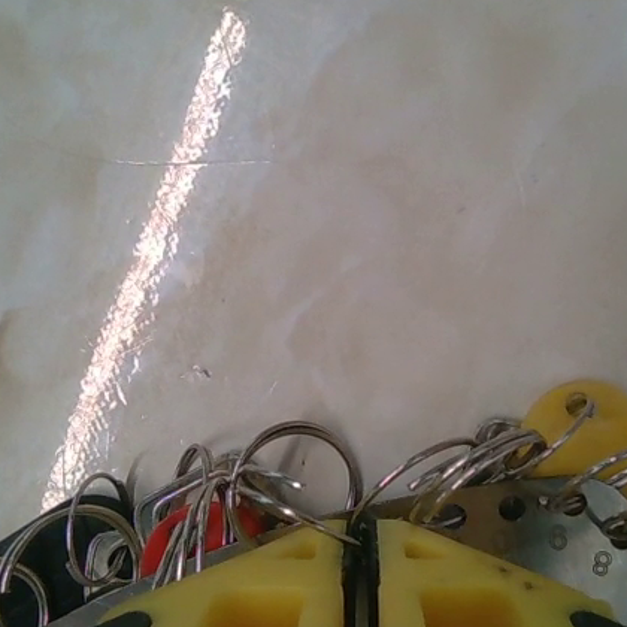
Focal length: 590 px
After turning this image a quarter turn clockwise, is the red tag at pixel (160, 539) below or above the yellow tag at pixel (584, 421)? above
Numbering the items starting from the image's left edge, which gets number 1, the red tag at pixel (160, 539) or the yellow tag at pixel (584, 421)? the red tag
